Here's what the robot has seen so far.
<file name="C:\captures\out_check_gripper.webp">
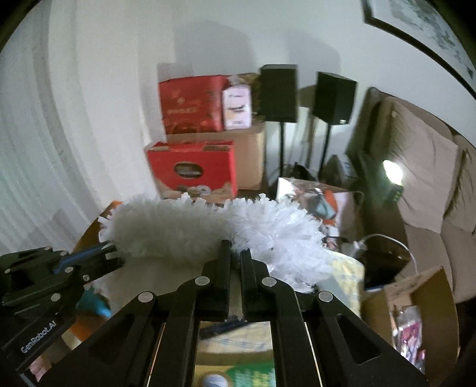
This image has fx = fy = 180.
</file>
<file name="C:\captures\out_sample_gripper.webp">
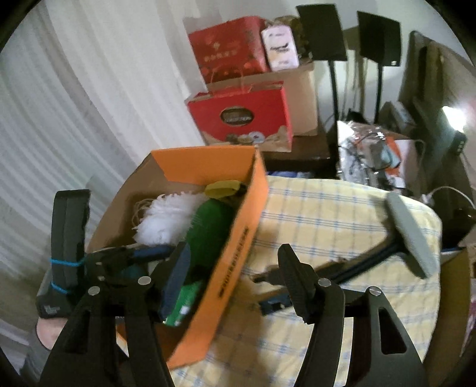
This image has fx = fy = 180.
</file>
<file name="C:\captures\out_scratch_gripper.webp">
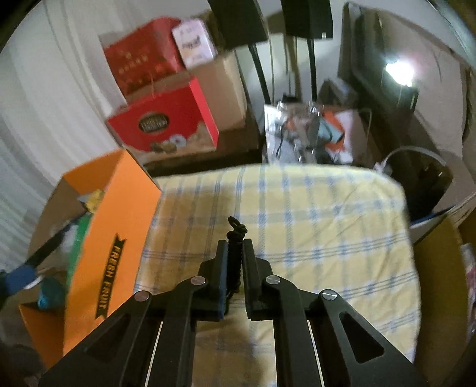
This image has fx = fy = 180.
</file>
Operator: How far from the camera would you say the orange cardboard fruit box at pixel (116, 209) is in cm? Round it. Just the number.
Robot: 17
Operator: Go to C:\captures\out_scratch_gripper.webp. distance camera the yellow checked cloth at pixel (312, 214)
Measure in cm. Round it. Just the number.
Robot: 19
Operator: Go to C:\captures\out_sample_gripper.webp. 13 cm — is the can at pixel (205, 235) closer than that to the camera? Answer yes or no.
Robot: no
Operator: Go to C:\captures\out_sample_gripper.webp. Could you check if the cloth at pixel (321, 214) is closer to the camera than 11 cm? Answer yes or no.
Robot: no
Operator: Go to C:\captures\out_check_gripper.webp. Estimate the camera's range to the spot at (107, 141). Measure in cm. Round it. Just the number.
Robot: 38
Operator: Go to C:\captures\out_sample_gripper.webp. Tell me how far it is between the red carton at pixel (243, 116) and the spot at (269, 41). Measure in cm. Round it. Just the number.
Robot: 28
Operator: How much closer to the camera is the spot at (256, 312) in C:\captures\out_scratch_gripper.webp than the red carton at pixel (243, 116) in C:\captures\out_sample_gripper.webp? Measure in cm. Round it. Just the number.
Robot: 48
